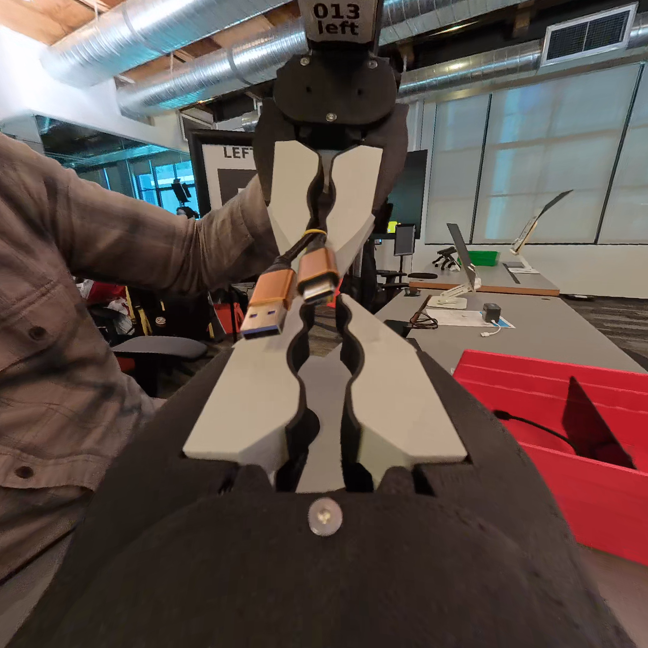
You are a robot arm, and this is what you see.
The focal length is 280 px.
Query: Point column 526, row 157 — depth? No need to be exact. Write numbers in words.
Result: thirteen feet
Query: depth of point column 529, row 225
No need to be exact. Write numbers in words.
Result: six feet
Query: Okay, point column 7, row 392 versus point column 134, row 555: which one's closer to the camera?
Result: point column 134, row 555
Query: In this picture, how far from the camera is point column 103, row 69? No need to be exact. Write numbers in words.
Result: ten feet
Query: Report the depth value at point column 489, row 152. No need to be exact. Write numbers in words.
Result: thirteen feet
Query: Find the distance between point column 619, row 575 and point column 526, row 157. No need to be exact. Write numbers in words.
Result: seventeen feet
